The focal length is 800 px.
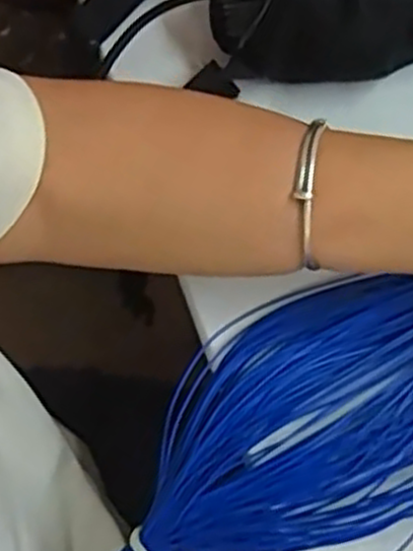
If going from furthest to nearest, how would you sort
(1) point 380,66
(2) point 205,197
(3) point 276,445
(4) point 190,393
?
1. (1) point 380,66
2. (4) point 190,393
3. (3) point 276,445
4. (2) point 205,197

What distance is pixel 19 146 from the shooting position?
0.320 metres

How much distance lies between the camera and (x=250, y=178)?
31.5cm

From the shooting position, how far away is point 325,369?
366 mm

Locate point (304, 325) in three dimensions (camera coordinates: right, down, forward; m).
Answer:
(0.047, 0.023, 0.375)

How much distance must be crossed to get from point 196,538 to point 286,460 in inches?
1.97

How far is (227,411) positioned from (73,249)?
0.100 metres

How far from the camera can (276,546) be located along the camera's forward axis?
342 millimetres

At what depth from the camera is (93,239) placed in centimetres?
34.3

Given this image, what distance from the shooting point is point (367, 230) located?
31.3cm

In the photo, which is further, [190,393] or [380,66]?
[380,66]

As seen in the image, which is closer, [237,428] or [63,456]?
[237,428]

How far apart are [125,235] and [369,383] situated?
0.129 m

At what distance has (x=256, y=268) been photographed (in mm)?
336

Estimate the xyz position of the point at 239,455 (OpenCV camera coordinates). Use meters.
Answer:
(0.015, 0.078, 0.354)

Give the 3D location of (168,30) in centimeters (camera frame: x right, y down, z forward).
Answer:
(-2.3, -14.7, 47.4)

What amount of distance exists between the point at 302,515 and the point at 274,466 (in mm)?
23

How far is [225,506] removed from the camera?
1.148ft

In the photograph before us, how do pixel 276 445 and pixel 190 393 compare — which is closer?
pixel 276 445

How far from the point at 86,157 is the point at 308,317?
12.8 cm

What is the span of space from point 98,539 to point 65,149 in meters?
0.224

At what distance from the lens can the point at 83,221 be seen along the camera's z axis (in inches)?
13.21

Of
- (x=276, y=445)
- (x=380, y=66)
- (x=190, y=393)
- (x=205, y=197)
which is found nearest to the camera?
(x=205, y=197)
